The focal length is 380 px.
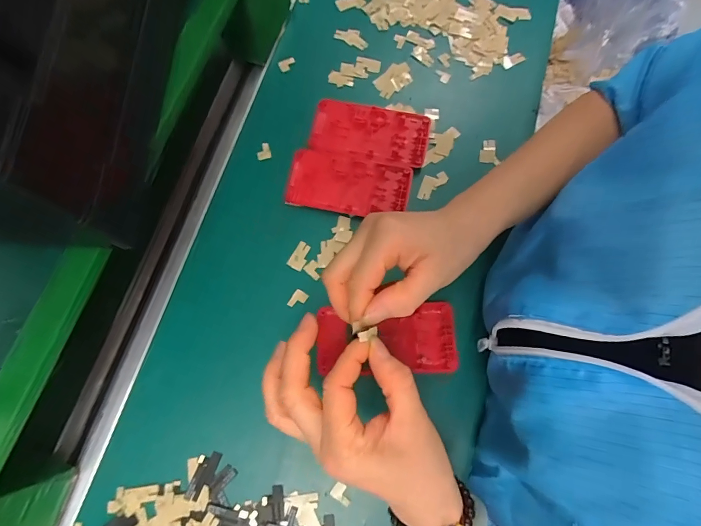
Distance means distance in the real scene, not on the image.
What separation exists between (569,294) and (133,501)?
1.205 ft

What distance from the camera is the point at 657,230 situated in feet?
0.680

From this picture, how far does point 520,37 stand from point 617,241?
13.02 inches

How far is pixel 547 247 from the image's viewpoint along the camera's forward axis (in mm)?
275

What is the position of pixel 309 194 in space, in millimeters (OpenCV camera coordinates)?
(-41, -69, 379)

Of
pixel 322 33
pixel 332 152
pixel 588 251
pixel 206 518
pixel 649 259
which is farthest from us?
pixel 322 33

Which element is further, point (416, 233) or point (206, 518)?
point (206, 518)

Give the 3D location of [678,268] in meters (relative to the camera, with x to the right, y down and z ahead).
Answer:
(0.164, 0.003, 0.190)

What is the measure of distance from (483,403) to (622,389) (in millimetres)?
169

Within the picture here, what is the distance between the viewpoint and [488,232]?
25.9 centimetres

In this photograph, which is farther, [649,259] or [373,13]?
[373,13]

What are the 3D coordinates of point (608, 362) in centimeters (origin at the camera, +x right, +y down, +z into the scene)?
(12.8, 4.9, 18.8)

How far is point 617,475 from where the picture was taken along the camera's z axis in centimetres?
19.0

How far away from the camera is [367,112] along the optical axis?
0.406 metres

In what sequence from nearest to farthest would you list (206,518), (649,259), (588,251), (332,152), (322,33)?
(649,259)
(588,251)
(206,518)
(332,152)
(322,33)

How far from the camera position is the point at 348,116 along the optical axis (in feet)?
1.333

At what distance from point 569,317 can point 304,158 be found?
11.30 inches

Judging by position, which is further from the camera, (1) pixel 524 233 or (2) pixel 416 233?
(1) pixel 524 233

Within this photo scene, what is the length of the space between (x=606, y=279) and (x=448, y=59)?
1.063 feet

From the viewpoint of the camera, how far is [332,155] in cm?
39.5

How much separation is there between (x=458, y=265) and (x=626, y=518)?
15.0 centimetres

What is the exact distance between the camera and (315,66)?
430 mm

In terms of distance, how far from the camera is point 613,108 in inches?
11.78
